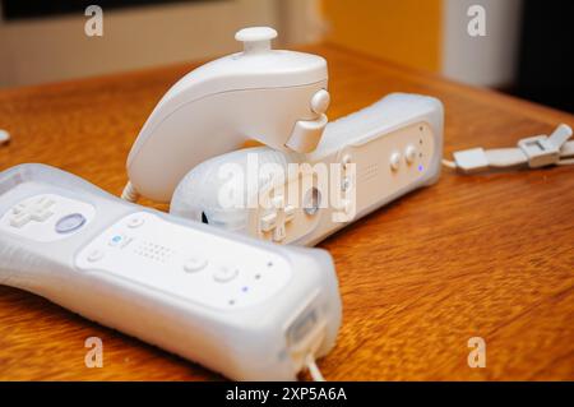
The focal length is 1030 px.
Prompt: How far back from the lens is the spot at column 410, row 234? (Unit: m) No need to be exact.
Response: 0.45 m, roughly.

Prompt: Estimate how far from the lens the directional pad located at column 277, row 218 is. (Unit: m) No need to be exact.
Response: 0.41 m or so.

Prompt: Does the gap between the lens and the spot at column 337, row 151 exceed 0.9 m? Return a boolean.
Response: false

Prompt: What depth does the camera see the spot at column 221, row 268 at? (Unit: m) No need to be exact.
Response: Approximately 0.35 m.

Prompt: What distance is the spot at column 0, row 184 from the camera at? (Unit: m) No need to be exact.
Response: About 0.42 m.

